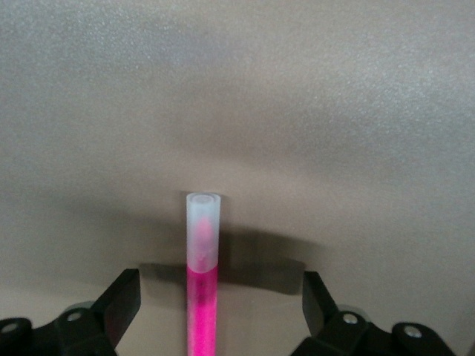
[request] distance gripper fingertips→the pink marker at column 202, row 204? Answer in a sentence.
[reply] From the end effector fingertips to the pink marker at column 202, row 204 it is 6.1 centimeters.
